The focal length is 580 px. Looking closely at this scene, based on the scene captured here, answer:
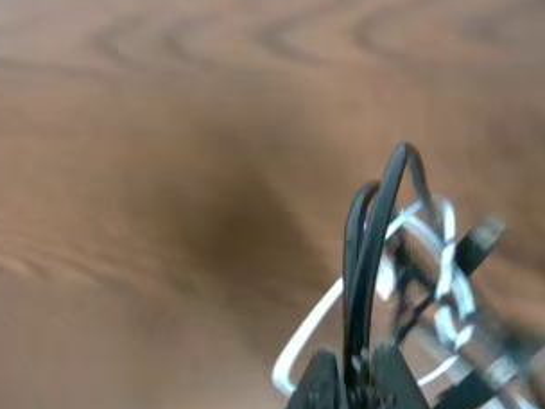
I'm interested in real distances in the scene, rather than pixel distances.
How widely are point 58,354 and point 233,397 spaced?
0.599ft

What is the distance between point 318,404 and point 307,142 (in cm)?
44.8

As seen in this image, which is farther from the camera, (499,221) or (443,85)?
(443,85)

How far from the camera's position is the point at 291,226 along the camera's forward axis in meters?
0.497

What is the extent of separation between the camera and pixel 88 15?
660mm

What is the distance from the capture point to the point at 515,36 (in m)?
0.459

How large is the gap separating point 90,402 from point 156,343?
79 mm

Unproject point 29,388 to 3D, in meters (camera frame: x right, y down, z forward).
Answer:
(-0.218, 0.167, 0.562)

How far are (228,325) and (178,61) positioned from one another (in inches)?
10.54

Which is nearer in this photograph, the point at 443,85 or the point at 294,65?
the point at 443,85

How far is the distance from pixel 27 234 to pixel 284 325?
29.3 centimetres

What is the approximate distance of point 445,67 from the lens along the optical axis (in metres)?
0.477

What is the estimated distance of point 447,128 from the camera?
46.3cm

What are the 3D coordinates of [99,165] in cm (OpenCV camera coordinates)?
(-16.8, -3.9, 59.8)

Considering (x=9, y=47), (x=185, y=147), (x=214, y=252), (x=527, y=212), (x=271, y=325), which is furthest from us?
(x=9, y=47)

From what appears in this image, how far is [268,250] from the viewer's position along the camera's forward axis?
1.642 feet

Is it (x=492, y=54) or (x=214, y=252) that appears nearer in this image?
(x=492, y=54)

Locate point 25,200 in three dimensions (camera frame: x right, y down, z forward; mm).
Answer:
(-248, -5, 624)

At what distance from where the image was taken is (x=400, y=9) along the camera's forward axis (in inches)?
20.01

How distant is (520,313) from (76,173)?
439 millimetres

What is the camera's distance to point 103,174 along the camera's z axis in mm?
593

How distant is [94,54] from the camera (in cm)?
64.1

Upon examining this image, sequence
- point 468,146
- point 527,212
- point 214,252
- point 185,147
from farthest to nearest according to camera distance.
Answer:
1. point 185,147
2. point 214,252
3. point 468,146
4. point 527,212
